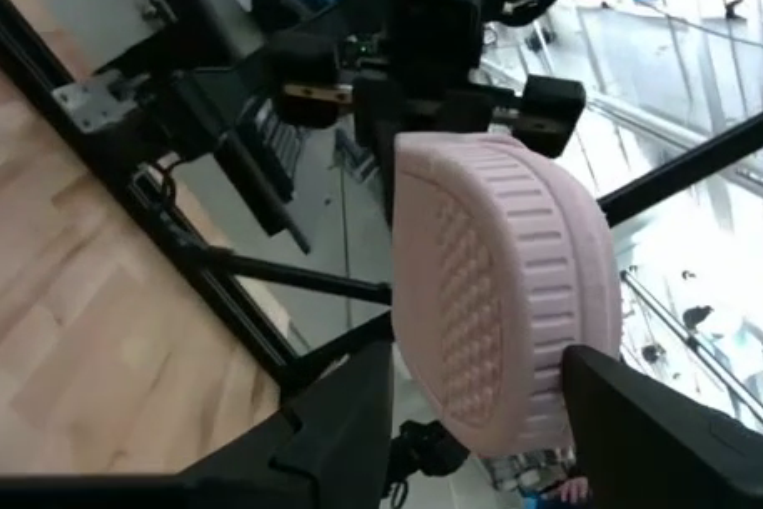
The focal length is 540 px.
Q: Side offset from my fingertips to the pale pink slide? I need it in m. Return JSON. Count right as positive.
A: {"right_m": 0.013}
